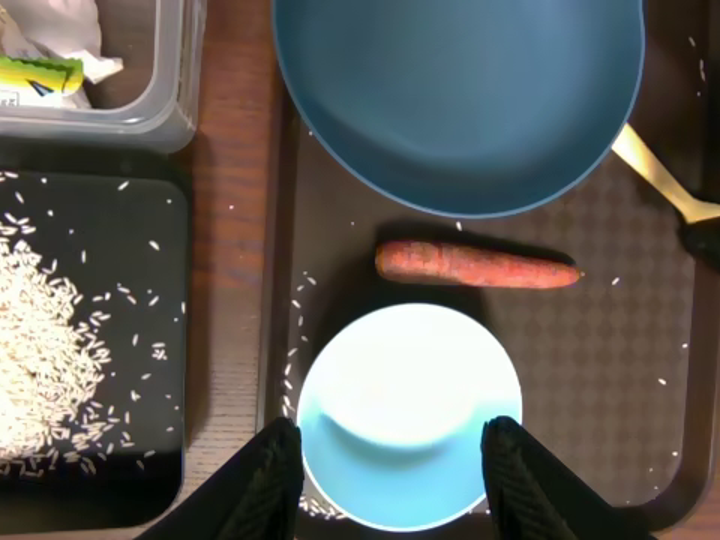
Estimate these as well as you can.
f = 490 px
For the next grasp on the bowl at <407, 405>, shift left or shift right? right
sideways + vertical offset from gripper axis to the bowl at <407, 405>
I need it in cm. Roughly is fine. right 1 and down 13
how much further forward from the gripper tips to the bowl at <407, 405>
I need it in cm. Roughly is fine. 16
